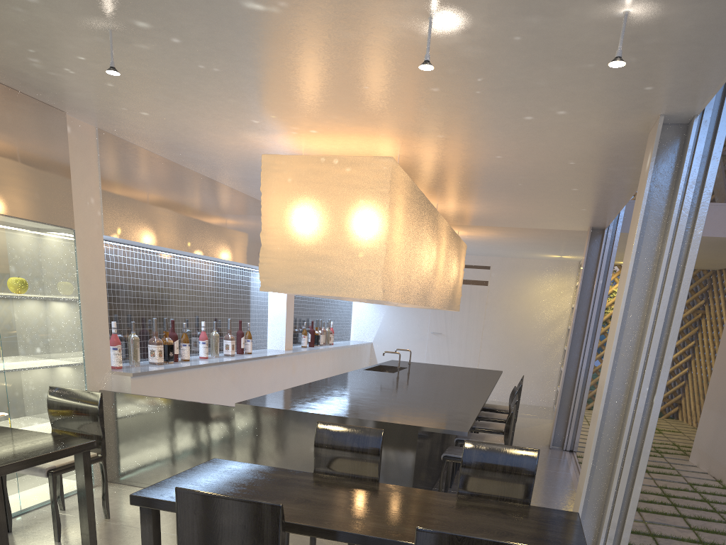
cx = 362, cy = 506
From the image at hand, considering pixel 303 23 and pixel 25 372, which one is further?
pixel 25 372

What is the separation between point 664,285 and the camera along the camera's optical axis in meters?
1.55

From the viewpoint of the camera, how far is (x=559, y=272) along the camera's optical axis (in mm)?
4961

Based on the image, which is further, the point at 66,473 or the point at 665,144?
the point at 66,473

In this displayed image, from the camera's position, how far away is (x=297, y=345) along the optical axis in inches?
170

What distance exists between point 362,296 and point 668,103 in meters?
0.95

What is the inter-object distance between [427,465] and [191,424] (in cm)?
90

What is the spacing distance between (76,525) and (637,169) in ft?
7.15

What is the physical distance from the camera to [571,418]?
3.45 meters

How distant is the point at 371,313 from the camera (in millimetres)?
5475

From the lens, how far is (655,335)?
1.58 meters

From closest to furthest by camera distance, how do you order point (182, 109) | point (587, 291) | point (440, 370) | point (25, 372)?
point (182, 109), point (25, 372), point (587, 291), point (440, 370)

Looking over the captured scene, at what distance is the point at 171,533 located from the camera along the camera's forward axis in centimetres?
185

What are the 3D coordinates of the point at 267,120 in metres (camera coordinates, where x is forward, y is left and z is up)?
(1.74, 0.28, 1.15)

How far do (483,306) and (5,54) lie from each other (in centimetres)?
432

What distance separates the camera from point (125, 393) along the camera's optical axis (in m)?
2.15

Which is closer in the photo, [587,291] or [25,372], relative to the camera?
[25,372]

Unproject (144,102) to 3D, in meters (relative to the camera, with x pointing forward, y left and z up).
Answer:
(1.67, 0.62, 1.16)

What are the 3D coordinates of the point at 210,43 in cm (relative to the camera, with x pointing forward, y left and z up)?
(124, 32, 99)

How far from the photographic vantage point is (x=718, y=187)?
3568 millimetres

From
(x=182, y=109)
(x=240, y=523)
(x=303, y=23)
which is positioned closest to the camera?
(x=240, y=523)

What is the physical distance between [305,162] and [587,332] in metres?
2.05

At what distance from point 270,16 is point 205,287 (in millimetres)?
2012
